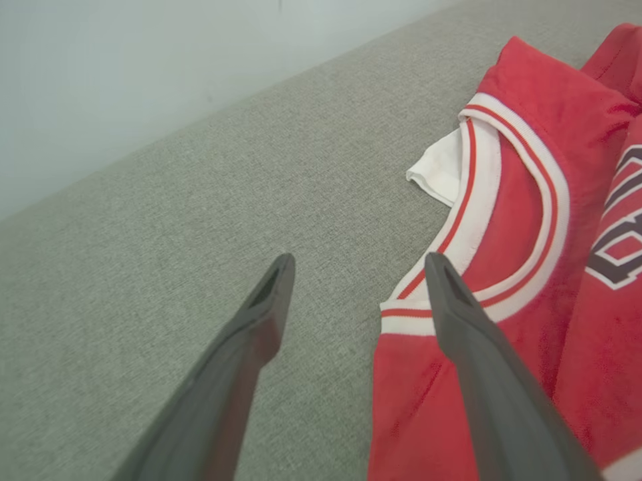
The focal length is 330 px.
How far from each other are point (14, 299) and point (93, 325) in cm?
6.6

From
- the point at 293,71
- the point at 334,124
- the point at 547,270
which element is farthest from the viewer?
the point at 293,71

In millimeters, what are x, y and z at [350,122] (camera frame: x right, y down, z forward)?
(23, -89, 244)

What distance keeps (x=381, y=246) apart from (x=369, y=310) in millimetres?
38

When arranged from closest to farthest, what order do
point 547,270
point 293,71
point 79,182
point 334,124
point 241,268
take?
point 547,270, point 241,268, point 334,124, point 79,182, point 293,71

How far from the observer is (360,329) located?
154 millimetres

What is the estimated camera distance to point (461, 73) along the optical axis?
0.26 metres

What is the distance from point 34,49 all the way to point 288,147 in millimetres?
263

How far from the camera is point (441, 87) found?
0.826 ft

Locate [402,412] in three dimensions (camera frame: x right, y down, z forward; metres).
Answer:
(0.033, 0.069, 0.121)

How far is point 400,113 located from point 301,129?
75mm

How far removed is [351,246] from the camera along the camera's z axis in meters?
0.18

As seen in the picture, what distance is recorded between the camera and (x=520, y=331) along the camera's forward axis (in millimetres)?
129

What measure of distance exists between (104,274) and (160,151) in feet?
0.38

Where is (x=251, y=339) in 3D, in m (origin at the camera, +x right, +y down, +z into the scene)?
(-0.017, 0.024, 0.080)

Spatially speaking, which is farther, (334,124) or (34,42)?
(34,42)

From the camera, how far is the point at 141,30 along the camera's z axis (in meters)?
0.34

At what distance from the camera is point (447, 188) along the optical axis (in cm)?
18.8

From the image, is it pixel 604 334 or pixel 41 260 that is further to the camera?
pixel 41 260

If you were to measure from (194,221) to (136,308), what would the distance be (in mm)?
61

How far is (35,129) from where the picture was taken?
1.127 ft

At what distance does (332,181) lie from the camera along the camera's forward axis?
0.21 meters
